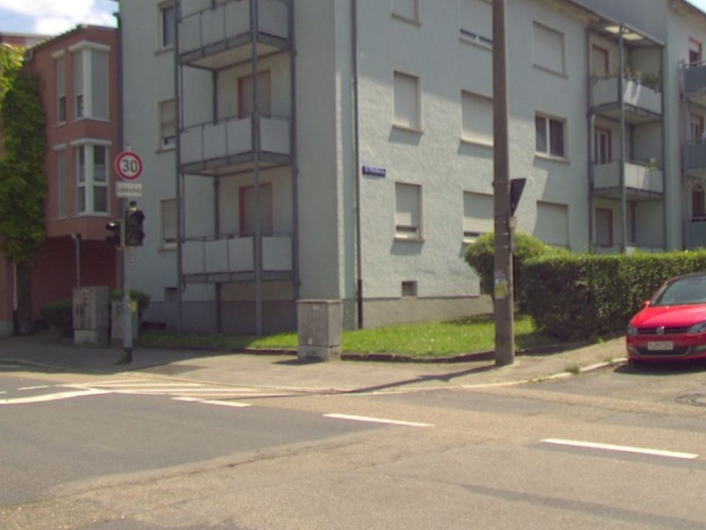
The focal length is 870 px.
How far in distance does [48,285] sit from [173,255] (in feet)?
19.5

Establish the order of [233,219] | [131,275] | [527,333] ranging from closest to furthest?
[527,333]
[233,219]
[131,275]

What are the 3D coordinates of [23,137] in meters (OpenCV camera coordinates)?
(-10.10, -3.81, 27.37)

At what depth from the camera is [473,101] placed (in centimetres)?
2480

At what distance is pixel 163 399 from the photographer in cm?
1308

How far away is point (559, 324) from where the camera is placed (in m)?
16.2

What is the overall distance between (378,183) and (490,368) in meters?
7.47

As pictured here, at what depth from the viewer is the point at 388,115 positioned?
71.7 ft

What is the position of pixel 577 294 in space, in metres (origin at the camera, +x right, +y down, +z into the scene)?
(4.25, 0.54, 16.32)

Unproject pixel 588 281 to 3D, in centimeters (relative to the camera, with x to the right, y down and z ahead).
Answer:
(448, 29, 1639)

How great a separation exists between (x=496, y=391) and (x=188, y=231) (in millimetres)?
13120

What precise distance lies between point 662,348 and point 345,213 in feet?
29.4

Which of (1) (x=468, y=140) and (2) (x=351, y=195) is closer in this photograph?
(2) (x=351, y=195)

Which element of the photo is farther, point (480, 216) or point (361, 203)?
point (480, 216)

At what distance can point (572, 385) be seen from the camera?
43.3 feet

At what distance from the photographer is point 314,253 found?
68.6 feet

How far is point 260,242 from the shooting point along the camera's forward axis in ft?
67.2

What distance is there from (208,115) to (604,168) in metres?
14.6

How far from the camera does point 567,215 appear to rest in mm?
28417

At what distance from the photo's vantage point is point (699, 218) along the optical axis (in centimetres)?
3110

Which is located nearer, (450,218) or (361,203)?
(361,203)

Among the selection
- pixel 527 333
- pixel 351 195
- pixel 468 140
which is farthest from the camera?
pixel 468 140

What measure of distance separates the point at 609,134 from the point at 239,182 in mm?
14566
